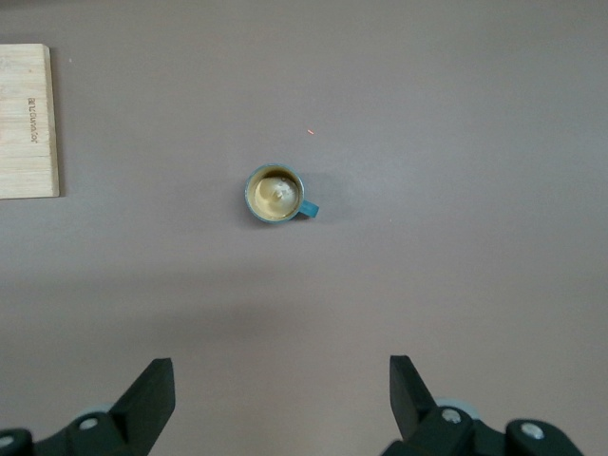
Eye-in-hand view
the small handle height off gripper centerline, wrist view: 0.043 meters up
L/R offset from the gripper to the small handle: 0.019 meters right
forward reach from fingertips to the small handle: 0.419 meters
